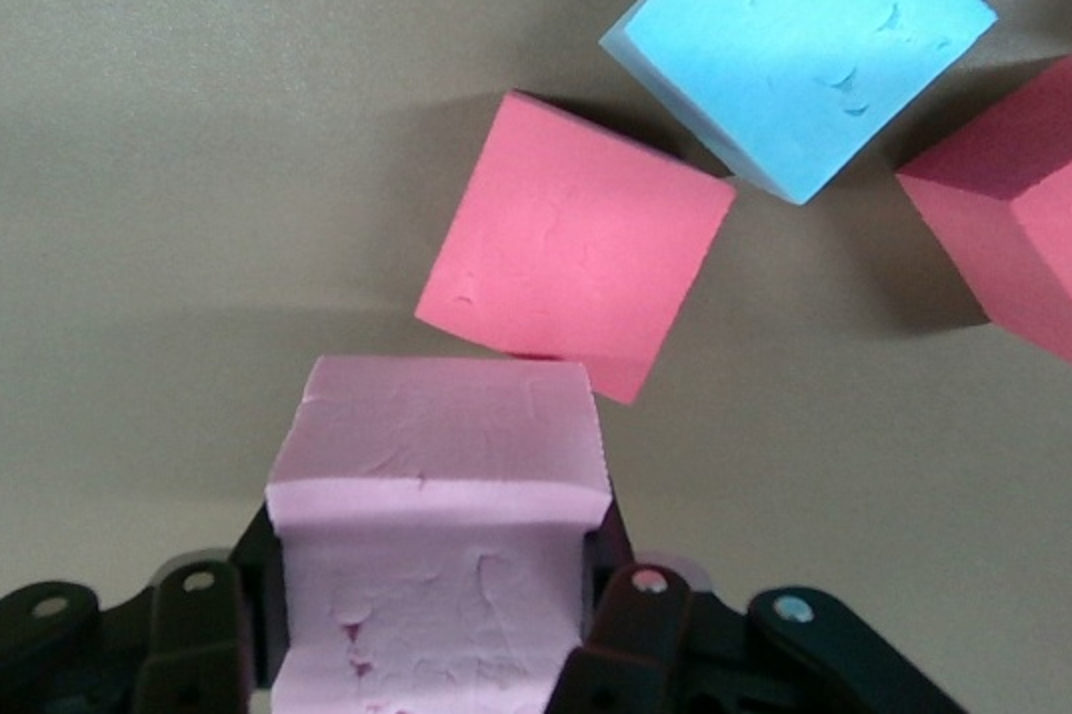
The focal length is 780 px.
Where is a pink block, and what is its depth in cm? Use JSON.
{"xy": [581, 237], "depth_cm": 18.7}
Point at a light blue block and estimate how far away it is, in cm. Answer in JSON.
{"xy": [809, 17], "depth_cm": 17.4}
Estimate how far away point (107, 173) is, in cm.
25.0
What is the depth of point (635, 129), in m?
0.240
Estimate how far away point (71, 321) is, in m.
0.261
